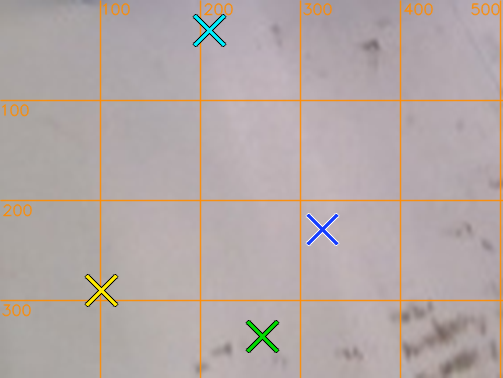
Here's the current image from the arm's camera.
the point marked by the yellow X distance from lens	30 cm
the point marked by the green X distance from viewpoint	29 cm
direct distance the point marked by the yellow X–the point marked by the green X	6 cm
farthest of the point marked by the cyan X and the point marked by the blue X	The point marked by the cyan X
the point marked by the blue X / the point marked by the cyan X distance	11 cm
